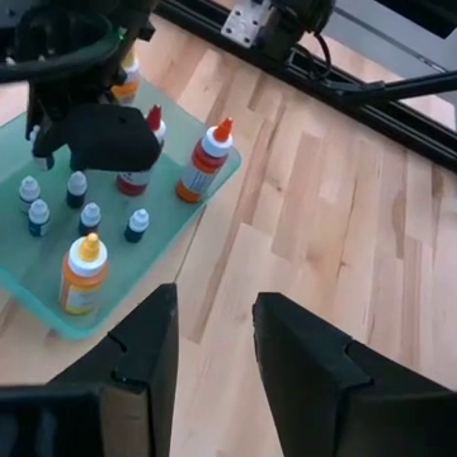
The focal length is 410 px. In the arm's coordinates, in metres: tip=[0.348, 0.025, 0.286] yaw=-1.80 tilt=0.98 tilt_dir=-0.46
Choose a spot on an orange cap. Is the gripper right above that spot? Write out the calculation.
Orange cap: pixel (224, 128)
Spot straight below the gripper: (87, 441)
Error right in the picture: about 0.078 m
Error up in the picture: about 0.248 m
Picture right, in the arm's axes = (cos(yaw), sin(yaw)) = (cos(-1.80), sin(-1.80)) = (-0.227, -0.974)
Picture up, in the arm's axes = (-sin(yaw), cos(yaw)) = (0.974, -0.227)
Move = error right * picture right + error up * picture up = 0.078 * (-0.227, -0.974) + 0.248 * (0.974, -0.227) = (0.224, -0.132) m
New position = tip + move = (0.348, 0.025) + (0.224, -0.132) = (0.572, -0.107) m
Distance to move = sqrt(0.224^2 + (-0.132)^2) = 0.260 m
Lined up (within 0.02 m)? 0.260 >= 0.02, so no
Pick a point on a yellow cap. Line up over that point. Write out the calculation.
Yellow cap: pixel (88, 249)
Spot straight below the gripper: (87, 441)
Error right in the picture: about -0.027 m
Error up in the picture: about 0.108 m
Picture right, in the arm's axes = (cos(yaw), sin(yaw)) = (cos(-1.80), sin(-1.80)) = (-0.227, -0.974)
Picture up, in the arm's axes = (-sin(yaw), cos(yaw)) = (0.974, -0.227)
Move = error right * picture right + error up * picture up = -0.027 * (-0.227, -0.974) + 0.108 * (0.974, -0.227) = (0.111, 0.002) m
New position = tip + move = (0.348, 0.025) + (0.111, 0.002) = (0.459, 0.027) m
Distance to move = sqrt(0.111^2 + 0.002^2) = 0.111 m
Already lined up (within 0.02 m)? 0.111 >= 0.02, so no
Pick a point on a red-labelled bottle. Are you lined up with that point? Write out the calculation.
Red-labelled bottle: pixel (210, 154)
Spot straight below the gripper: (87, 441)
Error right in the picture: about 0.074 m
Error up in the picture: about 0.241 m
Picture right, in the arm's axes = (cos(yaw), sin(yaw)) = (cos(-1.80), sin(-1.80)) = (-0.227, -0.974)
Picture up, in the arm's axes = (-sin(yaw), cos(yaw)) = (0.974, -0.227)
Move = error right * picture right + error up * picture up = 0.074 * (-0.227, -0.974) + 0.241 * (0.974, -0.227) = (0.218, -0.127) m
New position = tip + move = (0.348, 0.025) + (0.218, -0.127) = (0.566, -0.102) m
Distance to move = sqrt(0.218^2 + (-0.127)^2) = 0.252 m
Lined up (within 0.02 m)? 0.252 >= 0.02, so no
